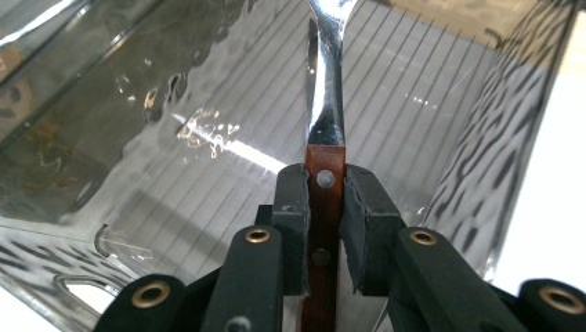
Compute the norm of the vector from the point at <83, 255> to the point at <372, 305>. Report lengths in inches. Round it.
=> 6in
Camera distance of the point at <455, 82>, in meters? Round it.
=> 0.20m
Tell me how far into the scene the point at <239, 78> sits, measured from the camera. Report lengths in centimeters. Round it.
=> 20cm
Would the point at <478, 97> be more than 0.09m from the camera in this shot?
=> yes
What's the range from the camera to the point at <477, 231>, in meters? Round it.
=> 0.10m
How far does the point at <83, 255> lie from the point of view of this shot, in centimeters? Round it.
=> 14cm
